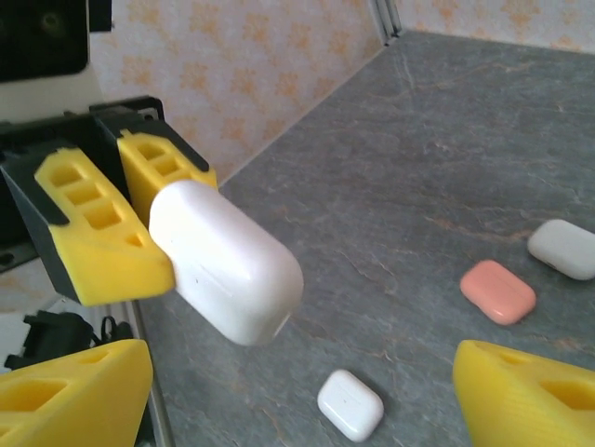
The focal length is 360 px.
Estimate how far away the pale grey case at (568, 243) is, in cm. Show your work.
True size ≈ 4.4 cm
Edge pixels: (556, 269), (577, 226)
Size in pixels = √((577 − 556)² + (269 − 226)²) = 48 px
Depth = focal length × true size / size in pixels = 360 × 4.4 / 48 = 33.0 cm
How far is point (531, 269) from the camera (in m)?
0.343
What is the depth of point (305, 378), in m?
0.379
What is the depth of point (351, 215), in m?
0.488
